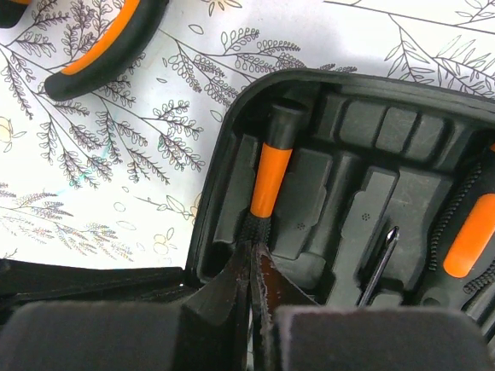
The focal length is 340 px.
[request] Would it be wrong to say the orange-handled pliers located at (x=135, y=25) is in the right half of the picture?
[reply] Yes.
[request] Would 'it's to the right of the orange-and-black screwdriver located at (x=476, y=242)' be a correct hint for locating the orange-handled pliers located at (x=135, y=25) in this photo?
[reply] No.
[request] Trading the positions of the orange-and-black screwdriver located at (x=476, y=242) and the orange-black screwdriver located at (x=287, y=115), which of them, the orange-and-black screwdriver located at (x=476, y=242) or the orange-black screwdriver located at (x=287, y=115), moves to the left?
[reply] The orange-and-black screwdriver.
